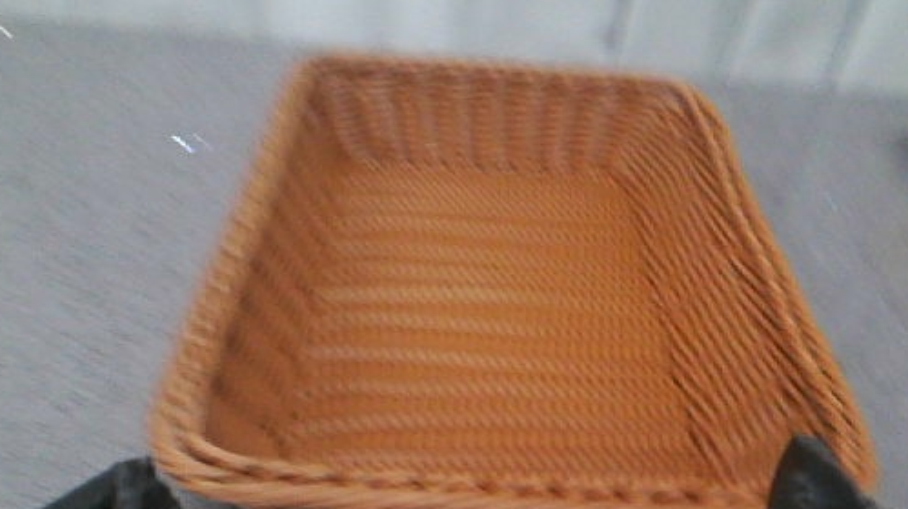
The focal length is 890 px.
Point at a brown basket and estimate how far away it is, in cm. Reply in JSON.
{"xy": [499, 308], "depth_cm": 43.9}
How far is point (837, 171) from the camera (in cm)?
62.6
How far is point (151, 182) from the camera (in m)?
0.510
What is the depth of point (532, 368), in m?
0.407
